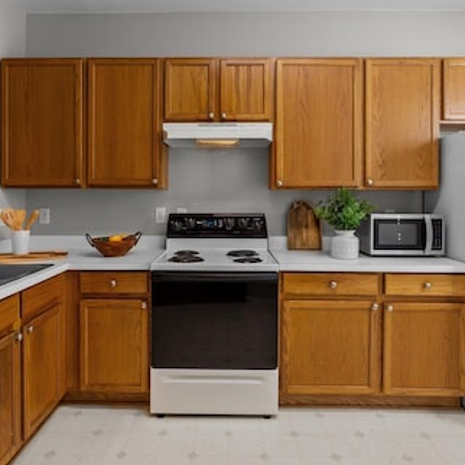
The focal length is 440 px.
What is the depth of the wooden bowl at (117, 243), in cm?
292.6
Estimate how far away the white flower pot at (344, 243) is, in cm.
284.8
